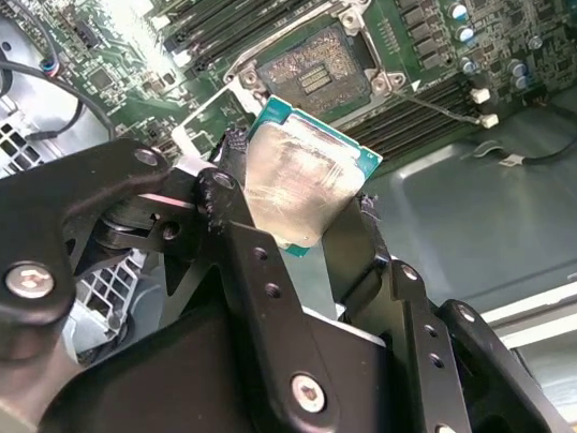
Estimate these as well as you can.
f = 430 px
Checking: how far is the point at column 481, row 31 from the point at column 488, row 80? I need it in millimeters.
About 30 millimeters.

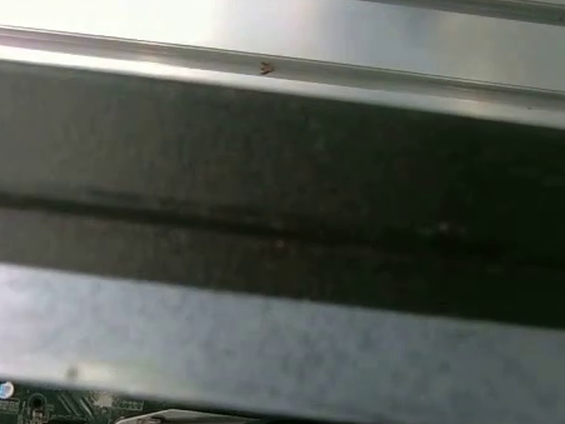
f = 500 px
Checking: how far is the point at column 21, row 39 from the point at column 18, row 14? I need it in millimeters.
About 10 millimeters.

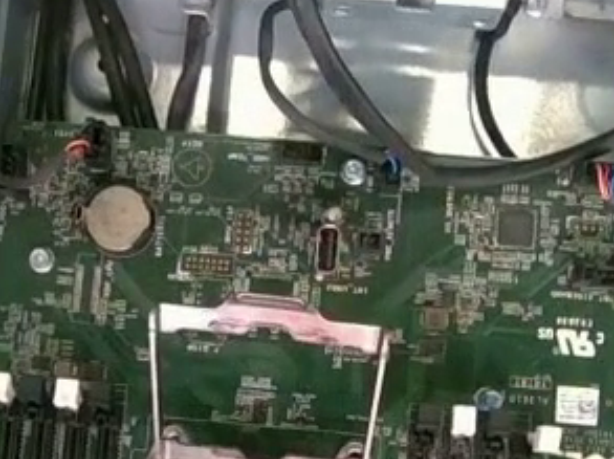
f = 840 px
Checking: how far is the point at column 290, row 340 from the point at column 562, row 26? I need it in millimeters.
About 140 millimeters.

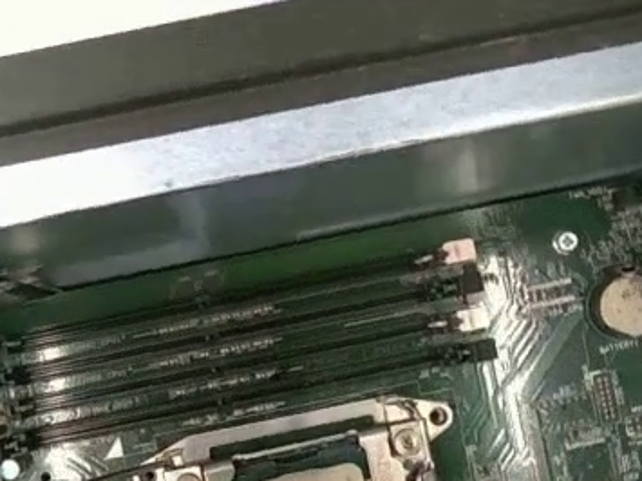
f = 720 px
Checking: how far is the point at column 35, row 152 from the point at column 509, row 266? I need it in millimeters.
About 186 millimeters.

